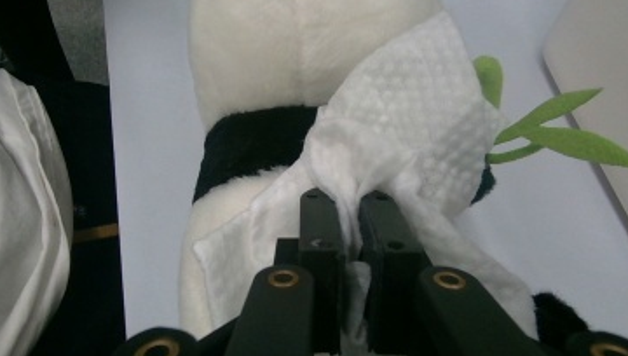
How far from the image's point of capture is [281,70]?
6.41 inches

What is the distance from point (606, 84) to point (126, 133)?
334 millimetres

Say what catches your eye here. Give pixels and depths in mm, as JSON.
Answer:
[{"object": "white wet wipe", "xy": [410, 119], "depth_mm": 124}]

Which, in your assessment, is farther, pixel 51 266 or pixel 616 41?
pixel 51 266

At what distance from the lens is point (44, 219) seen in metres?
0.297

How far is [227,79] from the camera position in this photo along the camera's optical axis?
0.170 m

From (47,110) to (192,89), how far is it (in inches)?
7.19

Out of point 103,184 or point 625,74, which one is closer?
point 625,74

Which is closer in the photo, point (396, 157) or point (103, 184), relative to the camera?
point (396, 157)

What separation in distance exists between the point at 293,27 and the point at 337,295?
11.7 cm

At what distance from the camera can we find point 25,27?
0.454 meters

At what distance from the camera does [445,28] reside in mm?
141

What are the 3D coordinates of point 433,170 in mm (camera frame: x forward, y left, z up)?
(118, -37, 2)

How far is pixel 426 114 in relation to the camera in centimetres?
12.4

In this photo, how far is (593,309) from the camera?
22.1cm

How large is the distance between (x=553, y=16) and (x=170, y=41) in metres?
0.342

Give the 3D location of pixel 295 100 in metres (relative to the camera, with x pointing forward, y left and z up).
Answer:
(0.167, 0.008, 0.034)

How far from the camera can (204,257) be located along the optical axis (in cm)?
11.1
